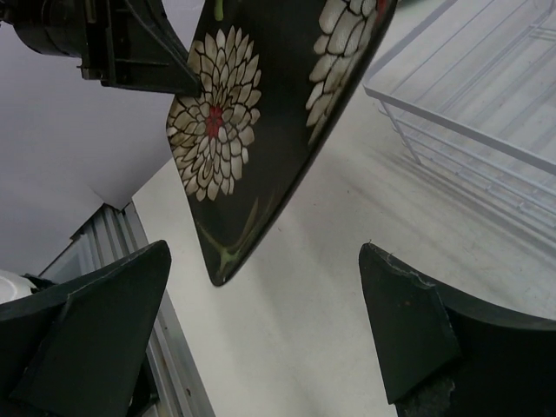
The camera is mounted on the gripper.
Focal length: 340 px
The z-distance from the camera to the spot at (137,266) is 11.7 cm.
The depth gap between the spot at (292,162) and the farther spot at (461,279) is 11.9 cm.
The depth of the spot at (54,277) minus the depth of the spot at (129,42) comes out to 35.4 cm.
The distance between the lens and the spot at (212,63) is 27.0 cm.
